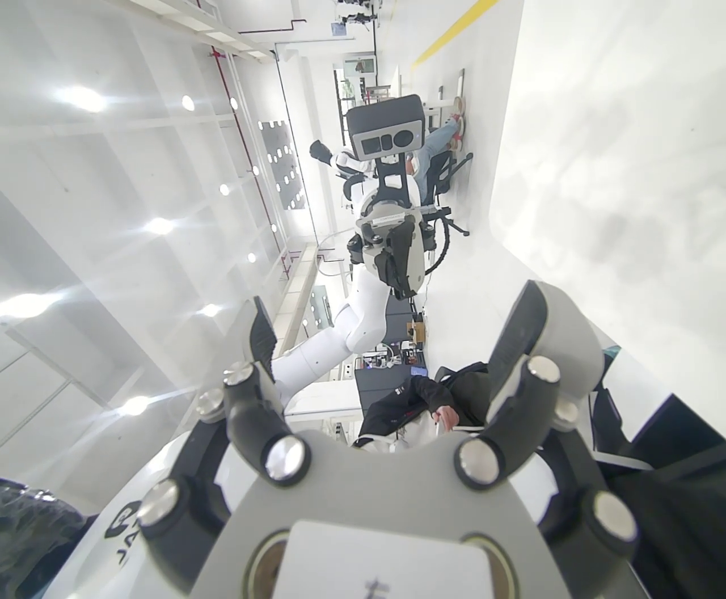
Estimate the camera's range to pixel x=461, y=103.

About 2.39 m

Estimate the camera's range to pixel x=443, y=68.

About 2.76 m

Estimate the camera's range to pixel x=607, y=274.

About 0.27 m

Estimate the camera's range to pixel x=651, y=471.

About 0.50 m

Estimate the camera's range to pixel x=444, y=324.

About 3.59 m

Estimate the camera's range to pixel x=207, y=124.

About 5.04 m

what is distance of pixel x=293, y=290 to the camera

About 6.87 m

